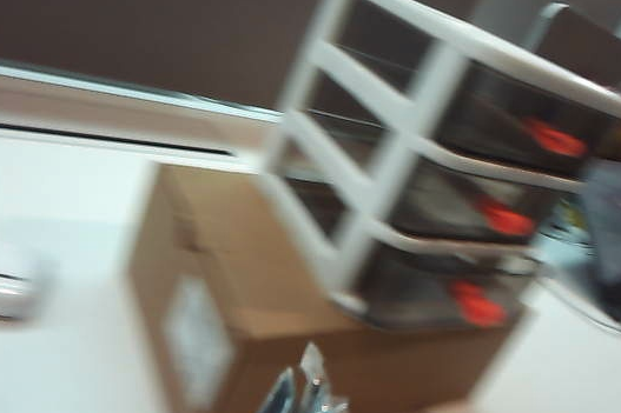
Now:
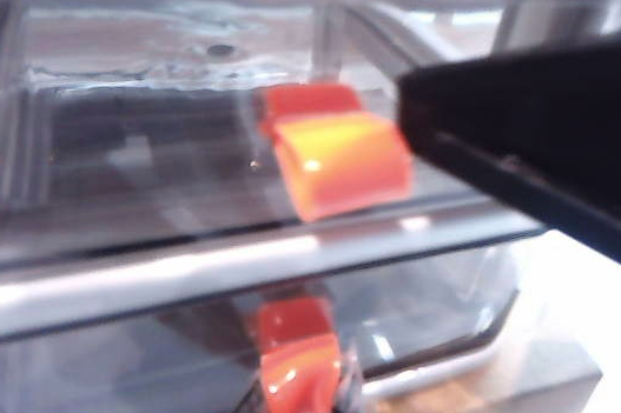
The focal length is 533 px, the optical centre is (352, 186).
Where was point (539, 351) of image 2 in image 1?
[528, 303]
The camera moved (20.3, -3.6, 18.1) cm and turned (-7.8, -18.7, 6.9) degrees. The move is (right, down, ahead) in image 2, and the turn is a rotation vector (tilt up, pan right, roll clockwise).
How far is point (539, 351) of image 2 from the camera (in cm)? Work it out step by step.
Match in image 1: (528, 303)
Lens distortion: small
Corrected for the turn = (528, 303) rotated by (7.8, 18.7, -6.9) degrees = (758, 206)
Parallax in x = 758 - 539 = 219 px
Pixels from centre = 758 - 352 = 406 px
Depth = (focal length × move right - pixels from centre × move ahead) / parallax = (533 × 20.3 - 406 × 18.1) / 219 = (10819.9 - 7348.6) / 219 = 3471.3 / 219 = 15.9 cm
